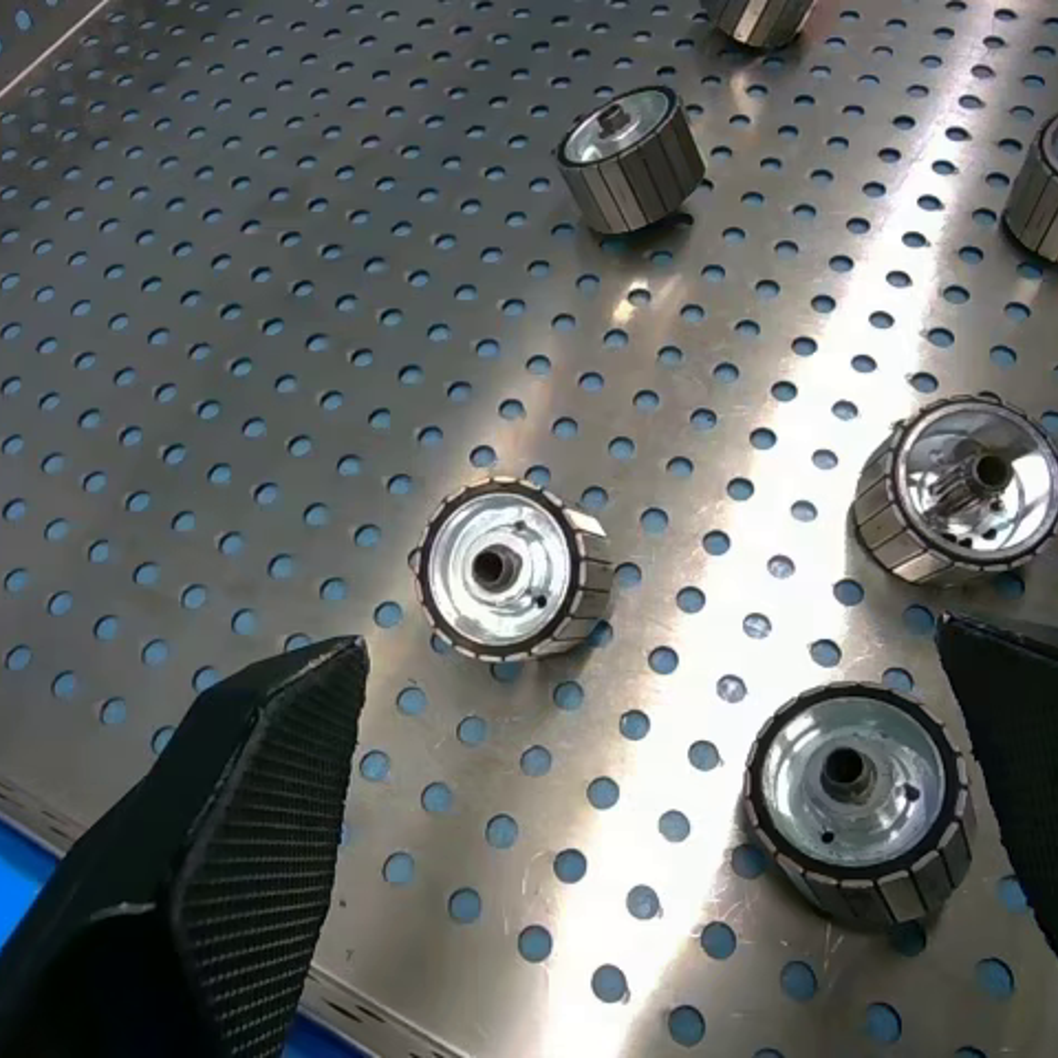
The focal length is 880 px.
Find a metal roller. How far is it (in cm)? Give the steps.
Pixel: (627, 159)
Opposite edges: (571, 191), (689, 132)
Apparent span = sqrt((689 - 571)**2 + (191 - 132)**2) = 132 px
Actual span ~ 3.7 cm
Depth = focal length * actual span / apparent span = 880 * 3.7 / 132 = 24.7 cm
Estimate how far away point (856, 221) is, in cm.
25.8
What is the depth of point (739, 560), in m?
0.212
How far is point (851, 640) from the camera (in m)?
0.200
